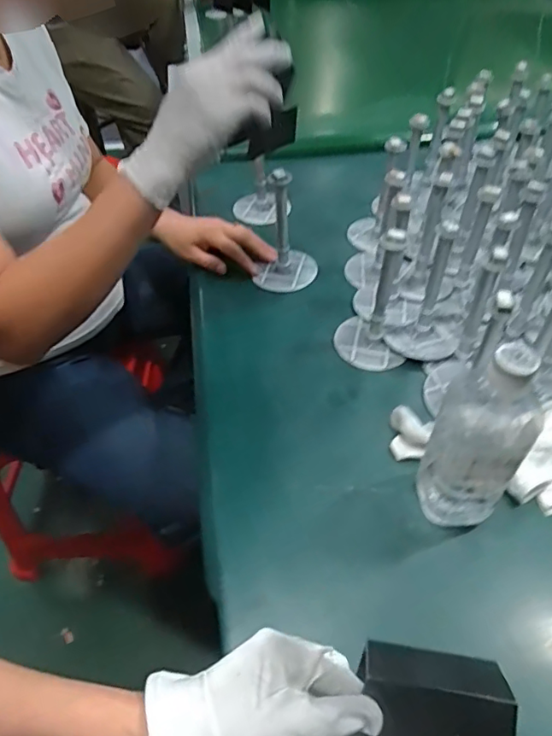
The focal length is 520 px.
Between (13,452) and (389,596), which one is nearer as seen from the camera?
(389,596)

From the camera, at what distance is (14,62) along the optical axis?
0.60 meters

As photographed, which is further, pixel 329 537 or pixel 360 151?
pixel 360 151

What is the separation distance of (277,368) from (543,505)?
318mm

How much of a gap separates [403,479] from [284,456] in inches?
4.91

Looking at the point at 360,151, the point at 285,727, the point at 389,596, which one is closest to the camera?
the point at 285,727

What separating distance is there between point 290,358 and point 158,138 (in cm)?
28.3

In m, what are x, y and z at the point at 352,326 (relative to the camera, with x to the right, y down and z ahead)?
(0.098, -0.053, 0.671)

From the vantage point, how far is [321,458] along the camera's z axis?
1.805ft

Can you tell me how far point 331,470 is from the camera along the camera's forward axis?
1.770ft

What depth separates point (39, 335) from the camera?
1.812ft

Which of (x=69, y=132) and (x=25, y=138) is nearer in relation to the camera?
(x=25, y=138)

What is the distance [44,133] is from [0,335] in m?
0.28

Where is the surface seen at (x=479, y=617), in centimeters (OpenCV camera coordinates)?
(16.9, 20.7, 43.4)

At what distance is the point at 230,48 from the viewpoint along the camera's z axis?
51.7 centimetres

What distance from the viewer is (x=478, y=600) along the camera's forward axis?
443 mm

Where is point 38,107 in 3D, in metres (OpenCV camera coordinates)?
(-0.298, -0.327, 0.655)

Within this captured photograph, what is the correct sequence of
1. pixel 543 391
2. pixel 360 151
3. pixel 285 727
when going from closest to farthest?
pixel 285 727, pixel 543 391, pixel 360 151

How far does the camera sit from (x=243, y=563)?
0.47m

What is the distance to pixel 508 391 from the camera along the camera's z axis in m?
0.38

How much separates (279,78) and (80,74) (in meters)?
1.44

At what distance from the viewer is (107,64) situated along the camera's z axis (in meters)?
1.62

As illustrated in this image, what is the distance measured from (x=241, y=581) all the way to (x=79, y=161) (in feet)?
1.89
